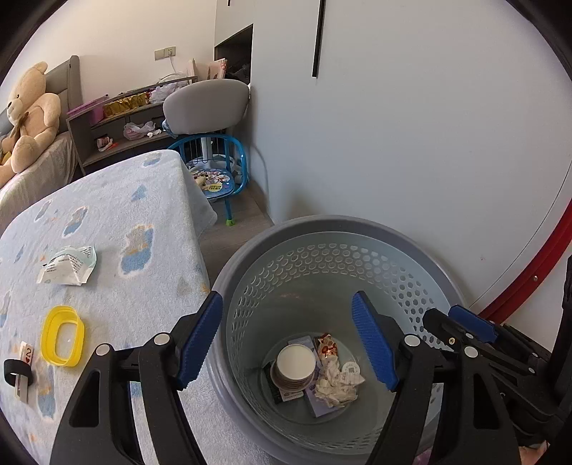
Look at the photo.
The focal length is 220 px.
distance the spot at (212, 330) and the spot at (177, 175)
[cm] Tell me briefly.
Just about 35.4cm.

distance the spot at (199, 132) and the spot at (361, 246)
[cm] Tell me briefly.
Just about 83.7cm.

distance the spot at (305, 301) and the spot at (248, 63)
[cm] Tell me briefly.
Just about 147.5cm.

